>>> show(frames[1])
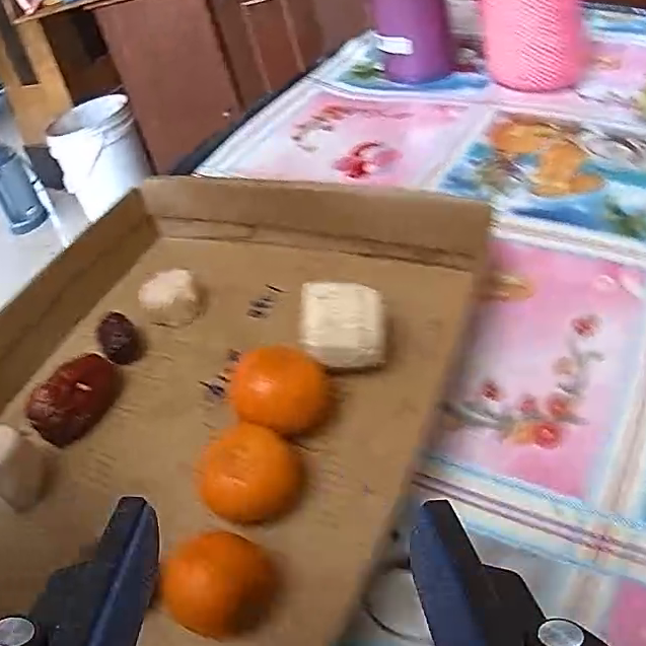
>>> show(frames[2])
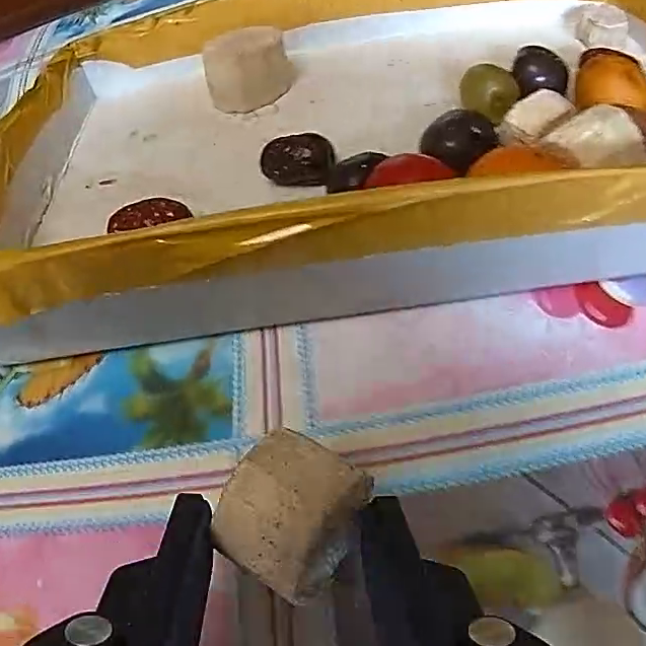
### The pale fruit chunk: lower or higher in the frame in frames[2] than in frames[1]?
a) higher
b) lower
b

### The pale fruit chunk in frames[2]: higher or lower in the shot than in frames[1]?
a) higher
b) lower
b

